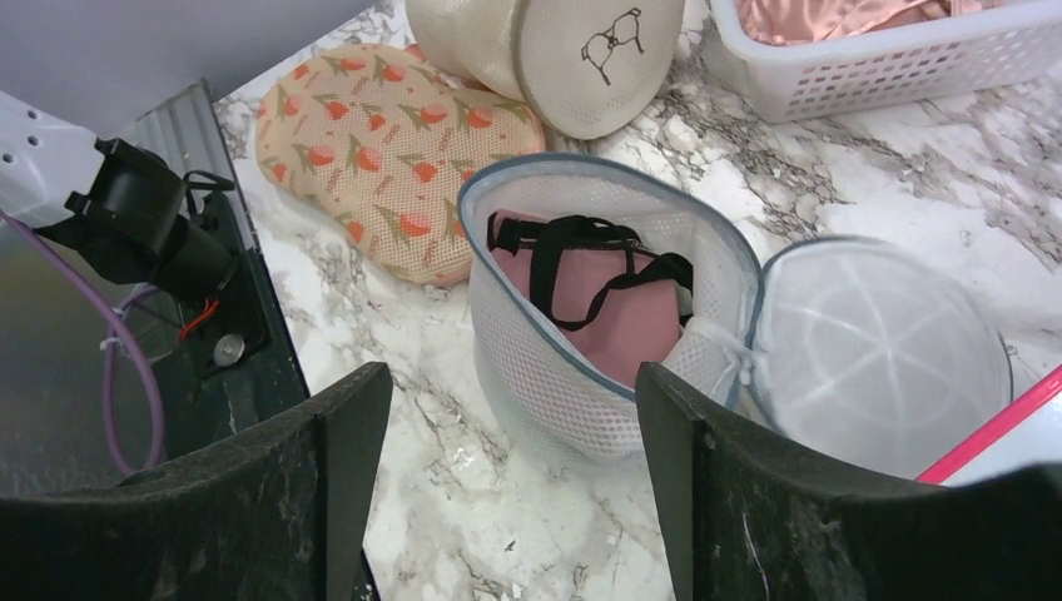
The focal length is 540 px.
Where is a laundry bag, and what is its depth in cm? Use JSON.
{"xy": [572, 56], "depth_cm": 40.0}
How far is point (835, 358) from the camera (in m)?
0.34
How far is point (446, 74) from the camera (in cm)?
51.0
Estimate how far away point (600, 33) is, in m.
0.40
